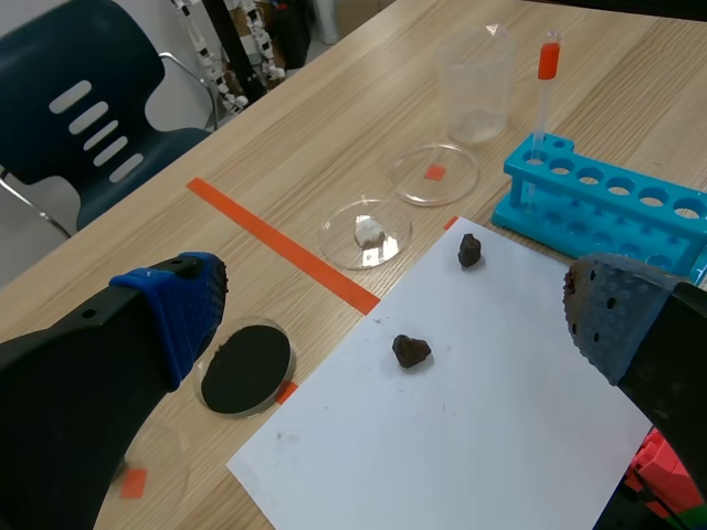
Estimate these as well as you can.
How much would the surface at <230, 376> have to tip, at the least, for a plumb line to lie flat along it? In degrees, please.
88 degrees
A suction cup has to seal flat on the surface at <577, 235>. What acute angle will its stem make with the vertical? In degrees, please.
8 degrees
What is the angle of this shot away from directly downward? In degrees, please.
40 degrees
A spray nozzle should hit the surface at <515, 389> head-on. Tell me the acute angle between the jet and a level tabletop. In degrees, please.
90 degrees
